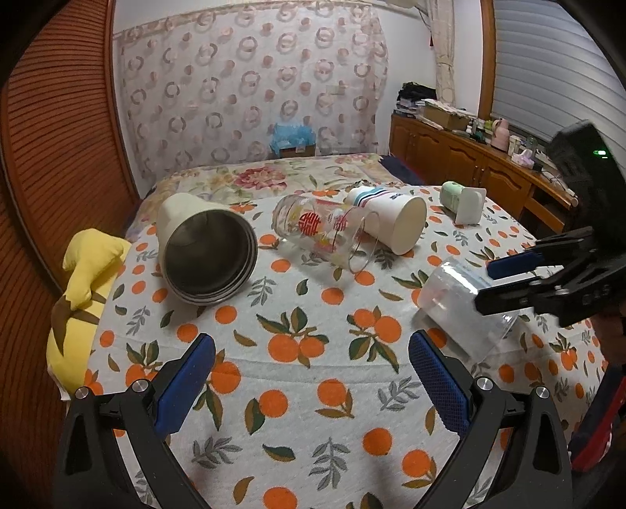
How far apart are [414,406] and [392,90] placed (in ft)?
8.175

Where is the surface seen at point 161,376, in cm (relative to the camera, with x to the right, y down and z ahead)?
(-5.7, 4.1, 7.1)

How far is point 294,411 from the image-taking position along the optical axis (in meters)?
0.146

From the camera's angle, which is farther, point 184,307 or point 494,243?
point 494,243

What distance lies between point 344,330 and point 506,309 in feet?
0.428

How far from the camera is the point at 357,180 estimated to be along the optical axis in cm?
112.7

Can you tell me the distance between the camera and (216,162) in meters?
1.854

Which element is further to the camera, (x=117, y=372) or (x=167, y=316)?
(x=167, y=316)

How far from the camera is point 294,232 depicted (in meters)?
0.248

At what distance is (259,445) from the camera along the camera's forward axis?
0.411ft

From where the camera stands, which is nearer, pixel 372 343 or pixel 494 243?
pixel 372 343

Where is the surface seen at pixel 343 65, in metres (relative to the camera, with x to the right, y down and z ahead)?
(0.264, -1.716, 1.511)

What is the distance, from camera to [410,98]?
1663 millimetres

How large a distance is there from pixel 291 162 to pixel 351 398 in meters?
1.369

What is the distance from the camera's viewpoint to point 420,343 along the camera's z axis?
0.321 ft

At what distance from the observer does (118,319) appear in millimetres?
192

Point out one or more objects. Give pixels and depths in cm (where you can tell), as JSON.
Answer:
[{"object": "wooden sideboard", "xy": [481, 165], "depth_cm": 115.6}, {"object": "yellow cushion", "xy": [82, 305]}, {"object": "cream steel-lined tumbler", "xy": [204, 251], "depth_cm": 24.5}, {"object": "white striped cup", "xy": [395, 219], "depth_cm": 23.0}, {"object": "printed glass", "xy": [321, 239]}, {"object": "green-and-white container", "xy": [464, 202], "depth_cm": 30.5}]

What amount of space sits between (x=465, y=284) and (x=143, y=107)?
2.321m
